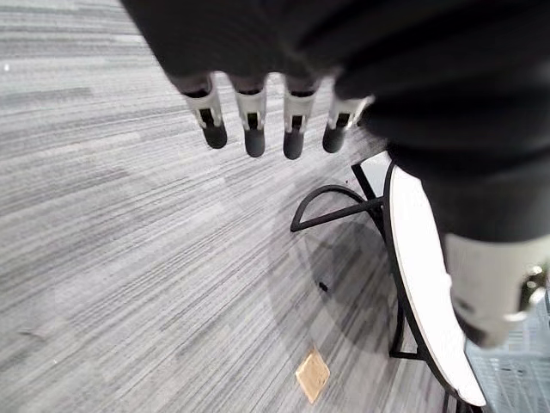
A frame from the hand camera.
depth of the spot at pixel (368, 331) 90.6 centimetres
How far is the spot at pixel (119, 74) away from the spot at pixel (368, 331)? 102.1 centimetres
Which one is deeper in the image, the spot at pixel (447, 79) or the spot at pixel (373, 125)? the spot at pixel (373, 125)
